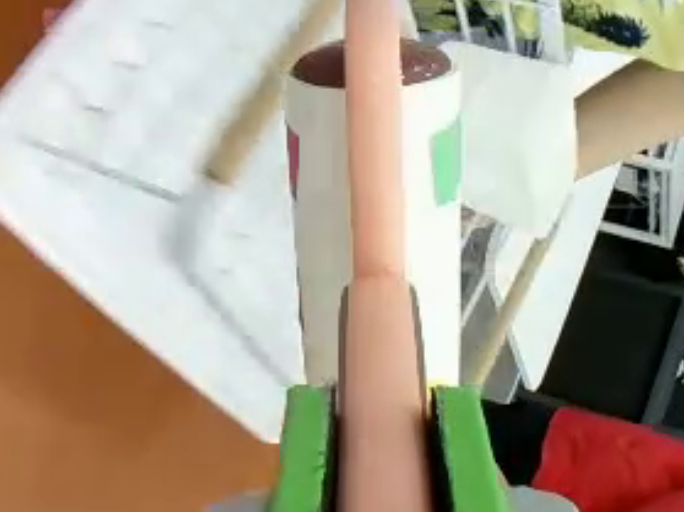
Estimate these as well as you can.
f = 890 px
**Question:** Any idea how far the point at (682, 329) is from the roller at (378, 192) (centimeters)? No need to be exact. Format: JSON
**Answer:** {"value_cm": 546}

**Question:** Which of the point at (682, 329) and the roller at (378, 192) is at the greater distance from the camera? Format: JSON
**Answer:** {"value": "point at (682, 329)"}

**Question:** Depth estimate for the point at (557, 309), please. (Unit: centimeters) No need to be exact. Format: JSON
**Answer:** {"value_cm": 161}

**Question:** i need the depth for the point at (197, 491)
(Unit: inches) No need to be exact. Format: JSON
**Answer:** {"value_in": 30}

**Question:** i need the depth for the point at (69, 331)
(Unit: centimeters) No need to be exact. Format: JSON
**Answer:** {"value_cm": 57}

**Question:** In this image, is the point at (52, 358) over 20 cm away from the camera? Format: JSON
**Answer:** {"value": true}

